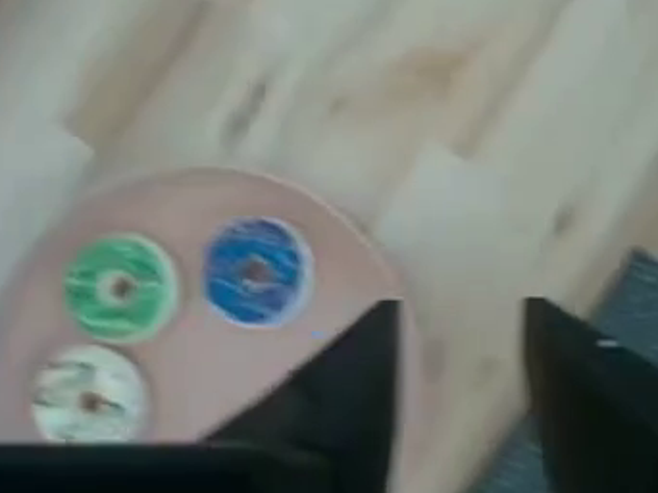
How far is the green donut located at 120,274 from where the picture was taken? ~0.274 m
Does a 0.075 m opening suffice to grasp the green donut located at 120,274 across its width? Yes
